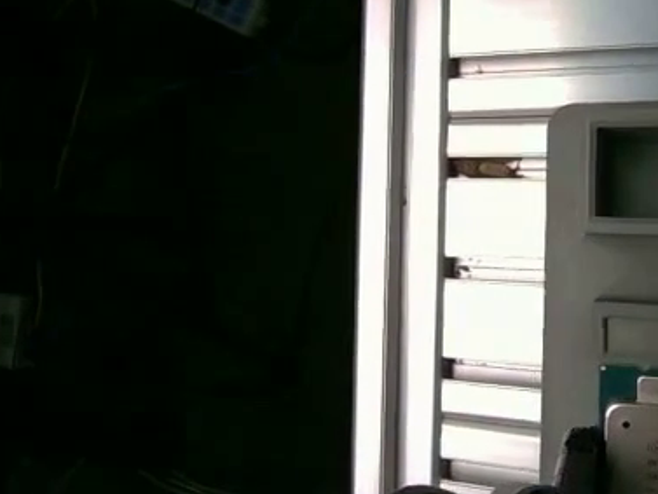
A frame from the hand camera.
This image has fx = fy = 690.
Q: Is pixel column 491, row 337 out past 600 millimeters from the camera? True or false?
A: false
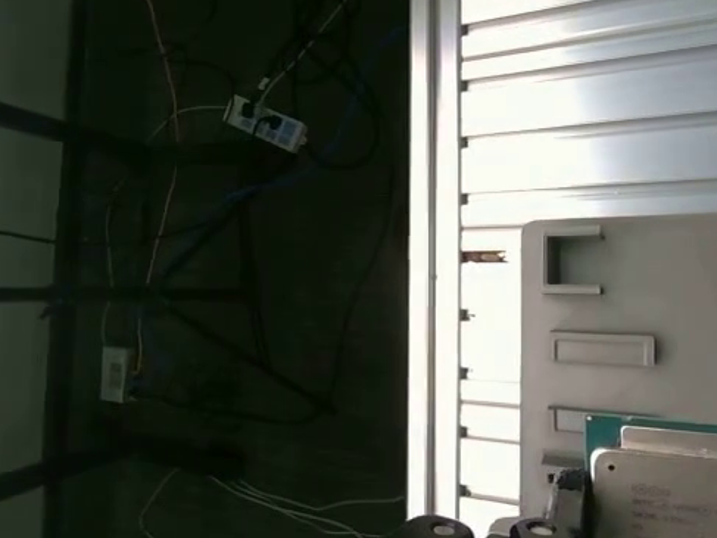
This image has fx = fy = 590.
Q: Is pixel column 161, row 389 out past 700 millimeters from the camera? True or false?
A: true
